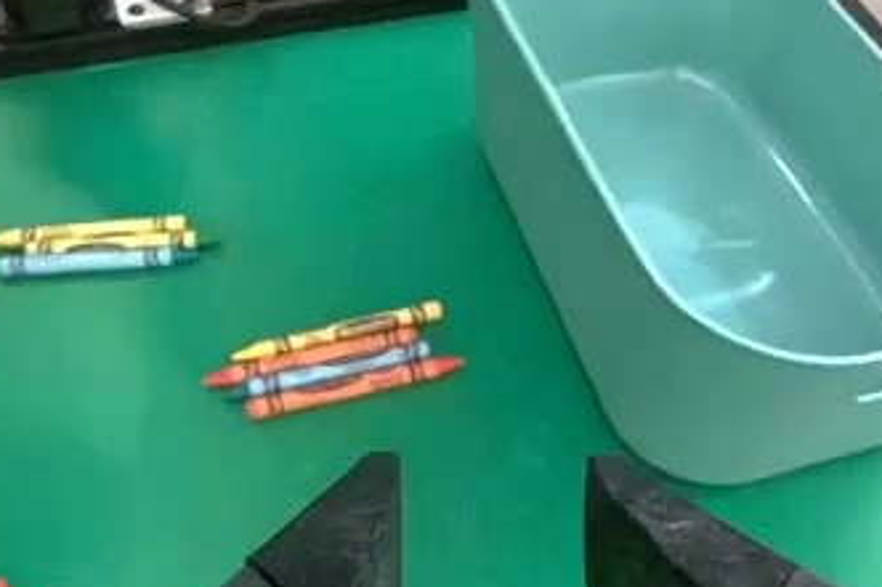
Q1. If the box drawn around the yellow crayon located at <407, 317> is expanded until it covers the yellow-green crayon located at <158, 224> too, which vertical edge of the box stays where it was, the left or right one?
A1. right

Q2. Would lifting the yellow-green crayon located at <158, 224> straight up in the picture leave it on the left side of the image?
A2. yes

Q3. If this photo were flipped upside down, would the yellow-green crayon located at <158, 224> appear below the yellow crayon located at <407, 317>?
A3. yes

